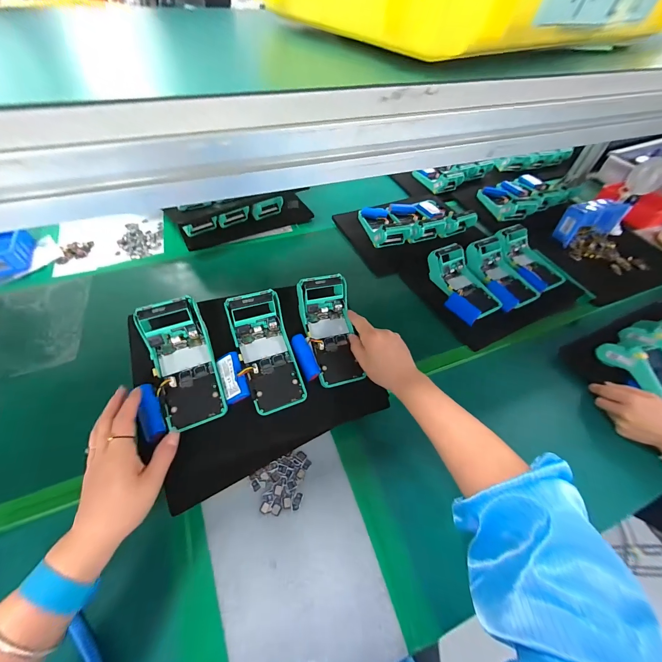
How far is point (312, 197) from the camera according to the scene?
85.7 centimetres

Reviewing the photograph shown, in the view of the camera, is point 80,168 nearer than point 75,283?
Yes

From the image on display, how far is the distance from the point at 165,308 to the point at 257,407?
0.594 ft

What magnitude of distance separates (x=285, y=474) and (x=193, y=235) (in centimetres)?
63.0

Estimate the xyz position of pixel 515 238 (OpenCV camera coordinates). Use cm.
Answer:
(44.0, -22.0, 68.6)

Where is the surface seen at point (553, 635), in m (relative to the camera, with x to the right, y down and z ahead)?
(0.154, 0.211, 0.200)

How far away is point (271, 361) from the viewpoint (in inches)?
17.04

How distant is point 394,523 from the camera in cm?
39.5

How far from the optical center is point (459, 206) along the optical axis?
0.888m

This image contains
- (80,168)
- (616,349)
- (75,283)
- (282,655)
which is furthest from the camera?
(75,283)

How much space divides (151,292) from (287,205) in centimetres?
45.2

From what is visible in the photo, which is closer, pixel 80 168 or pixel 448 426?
pixel 80 168

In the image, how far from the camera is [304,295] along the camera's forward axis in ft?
1.466

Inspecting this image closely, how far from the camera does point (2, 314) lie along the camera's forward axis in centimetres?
56.4

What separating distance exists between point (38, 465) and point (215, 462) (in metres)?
0.370

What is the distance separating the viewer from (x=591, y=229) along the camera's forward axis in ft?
2.510

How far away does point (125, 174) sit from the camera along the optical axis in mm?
175

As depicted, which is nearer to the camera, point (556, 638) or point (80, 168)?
point (80, 168)

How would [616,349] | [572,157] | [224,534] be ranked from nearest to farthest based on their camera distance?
[224,534] → [616,349] → [572,157]

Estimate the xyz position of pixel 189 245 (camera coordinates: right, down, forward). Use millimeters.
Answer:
(-361, -218, 737)

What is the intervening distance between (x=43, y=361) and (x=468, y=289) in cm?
80.5

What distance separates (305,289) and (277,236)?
421 mm

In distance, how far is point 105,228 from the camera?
753mm
